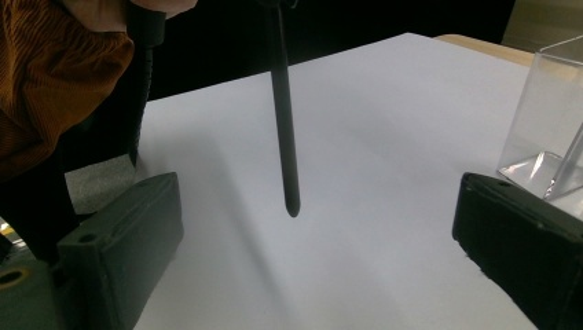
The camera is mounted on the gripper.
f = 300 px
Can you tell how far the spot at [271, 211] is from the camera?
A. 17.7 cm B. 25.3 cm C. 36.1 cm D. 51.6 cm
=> B. 25.3 cm
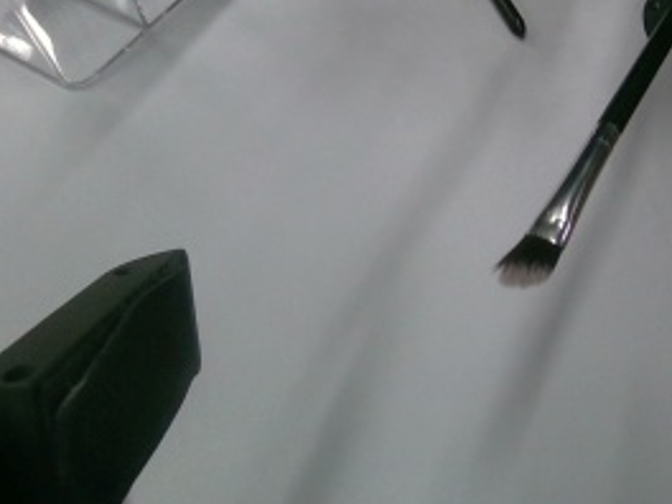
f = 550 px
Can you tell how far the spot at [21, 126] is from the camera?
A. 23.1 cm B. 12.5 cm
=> A. 23.1 cm
